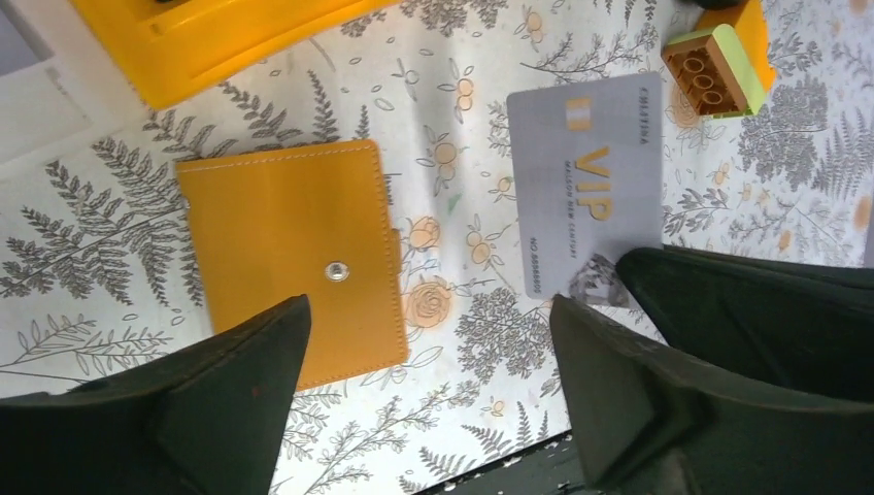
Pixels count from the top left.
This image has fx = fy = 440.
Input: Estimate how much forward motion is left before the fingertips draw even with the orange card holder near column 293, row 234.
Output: Roughly 4.7cm.
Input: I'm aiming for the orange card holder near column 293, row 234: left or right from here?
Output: I'd say left.
